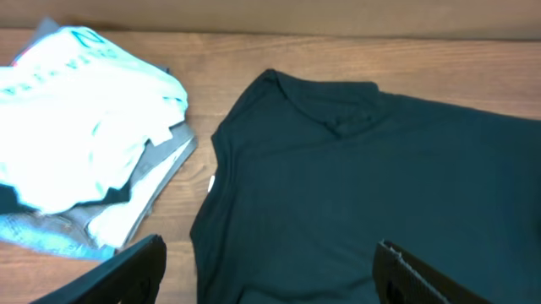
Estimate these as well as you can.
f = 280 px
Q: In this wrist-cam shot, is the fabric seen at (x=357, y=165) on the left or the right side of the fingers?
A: right
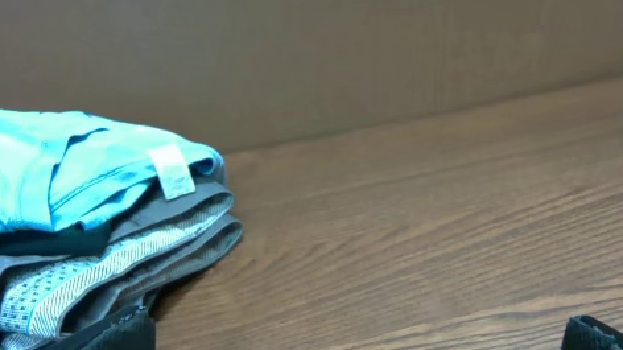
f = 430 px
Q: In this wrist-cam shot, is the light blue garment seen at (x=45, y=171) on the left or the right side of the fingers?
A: left
